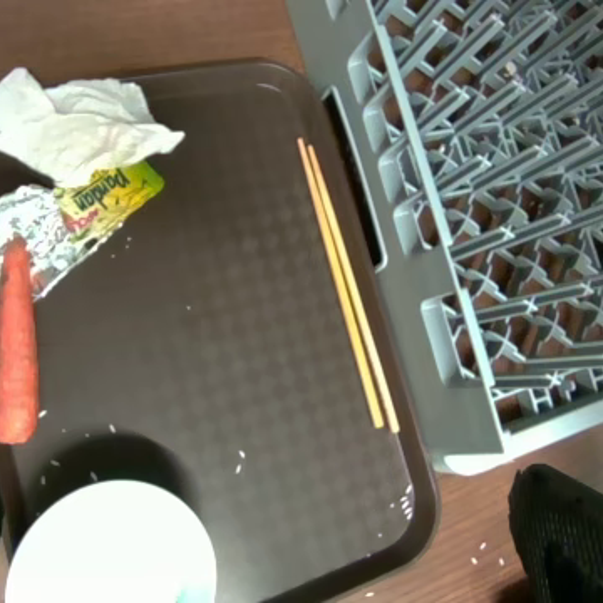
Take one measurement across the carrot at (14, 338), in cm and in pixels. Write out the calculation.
Physical size ≈ 13.1 cm
Opposite edges: (14, 240), (14, 443)
Size in pixels = 443 − 240 = 203 px
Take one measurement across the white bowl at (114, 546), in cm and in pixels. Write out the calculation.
Physical size ≈ 10.9 cm
Opposite edges: (20, 541), (210, 541)
Size in pixels = 210 − 20 = 190 px
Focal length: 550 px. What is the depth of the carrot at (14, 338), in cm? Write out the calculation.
Depth = focal length × physical size ÷ size in pixels = 550 × 13.1 ÷ 203 = 35.5 cm
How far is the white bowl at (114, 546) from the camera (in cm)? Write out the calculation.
Depth = focal length × physical size ÷ size in pixels = 550 × 10.9 ÷ 190 = 31.6 cm
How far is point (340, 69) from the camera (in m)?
0.415
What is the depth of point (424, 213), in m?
0.382
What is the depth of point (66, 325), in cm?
37.6
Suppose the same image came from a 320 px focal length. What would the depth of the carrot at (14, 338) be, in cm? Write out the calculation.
Depth = focal length × physical size ÷ size in pixels = 320 × 13.1 ÷ 203 = 20.7 cm
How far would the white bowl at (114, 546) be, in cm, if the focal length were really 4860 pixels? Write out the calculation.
Depth = focal length × physical size ÷ size in pixels = 4860 × 10.9 ÷ 190 = 278.8 cm
